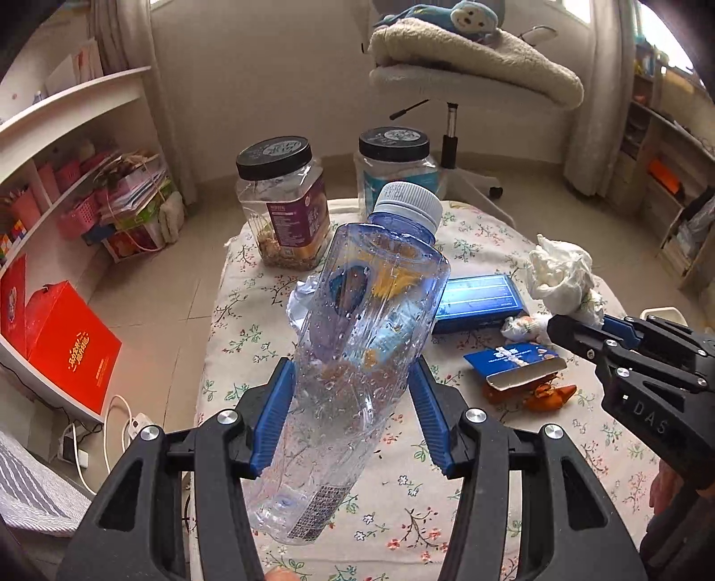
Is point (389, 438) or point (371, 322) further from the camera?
point (389, 438)

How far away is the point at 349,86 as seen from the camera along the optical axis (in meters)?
0.887

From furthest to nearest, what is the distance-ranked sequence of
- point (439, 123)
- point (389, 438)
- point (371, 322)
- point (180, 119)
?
point (439, 123) > point (180, 119) > point (389, 438) > point (371, 322)

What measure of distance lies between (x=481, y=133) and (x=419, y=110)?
1.128ft

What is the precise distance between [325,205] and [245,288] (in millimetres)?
160

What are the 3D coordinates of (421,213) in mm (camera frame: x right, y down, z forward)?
(29, -35, 110)

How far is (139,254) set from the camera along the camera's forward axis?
3.034 ft

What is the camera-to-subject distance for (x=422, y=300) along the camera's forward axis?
10.4 centimetres

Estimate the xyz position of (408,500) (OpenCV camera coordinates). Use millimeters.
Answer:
(49, 176, 186)

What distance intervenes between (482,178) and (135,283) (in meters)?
1.396

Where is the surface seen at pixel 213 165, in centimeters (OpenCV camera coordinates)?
(-63.6, -60.0, 104.7)

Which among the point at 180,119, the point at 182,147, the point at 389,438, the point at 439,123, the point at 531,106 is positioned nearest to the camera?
the point at 389,438

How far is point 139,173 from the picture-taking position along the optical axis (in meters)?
0.721

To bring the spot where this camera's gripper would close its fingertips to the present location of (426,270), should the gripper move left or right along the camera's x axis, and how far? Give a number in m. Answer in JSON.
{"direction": "right", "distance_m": 0.029}

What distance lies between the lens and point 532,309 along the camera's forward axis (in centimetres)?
31.1

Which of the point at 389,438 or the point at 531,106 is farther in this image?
the point at 531,106

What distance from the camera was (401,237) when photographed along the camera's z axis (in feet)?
0.329

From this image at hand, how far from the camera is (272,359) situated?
11.52 inches

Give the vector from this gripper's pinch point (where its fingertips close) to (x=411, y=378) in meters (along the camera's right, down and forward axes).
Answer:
(0.025, -0.001, -0.021)

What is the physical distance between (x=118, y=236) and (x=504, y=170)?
1887 mm

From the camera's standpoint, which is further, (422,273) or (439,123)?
(439,123)

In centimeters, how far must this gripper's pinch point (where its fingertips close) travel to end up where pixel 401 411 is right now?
14.6

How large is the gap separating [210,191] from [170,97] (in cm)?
52.2

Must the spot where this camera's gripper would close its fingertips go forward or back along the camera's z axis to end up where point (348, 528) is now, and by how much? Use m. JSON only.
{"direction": "forward", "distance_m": 0.042}

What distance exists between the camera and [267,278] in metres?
0.376

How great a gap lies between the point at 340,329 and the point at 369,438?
48 mm

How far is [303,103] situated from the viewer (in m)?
0.926
